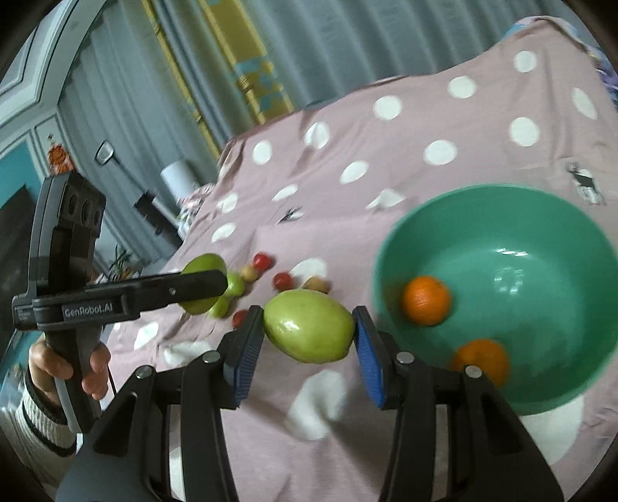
<question>camera to the surface at x=306, y=232 distance pls
(A) 111 millimeters
(B) 369 millimeters
(C) 247 millimeters
(D) 166 millimeters</question>
<answer>(B)</answer>
<question>How much distance separates the camera from the surface at x=418, y=72?
(A) 189 millimeters
(B) 673 millimeters
(C) 356 millimeters</question>
<answer>(B)</answer>
<question>Under 300 millimeters from the camera, the surface at x=472, y=213?
(A) No
(B) Yes</question>
<answer>(B)</answer>
<question>Guess how far the surface at x=169, y=356 is from the lens.
(A) 113 millimeters
(B) 244 millimeters
(C) 527 millimeters
(D) 1138 millimeters</question>
<answer>(B)</answer>
<question>Which one's nearer, the surface at x=168, y=199 or the surface at x=196, y=362?
(A) the surface at x=196, y=362
(B) the surface at x=168, y=199</question>
<answer>(A)</answer>
<question>Depth of the surface at x=357, y=203 from the viewer?
(A) 202 millimeters
(B) 412 millimeters
(C) 99 millimeters
(D) 49 millimeters</question>
<answer>(B)</answer>
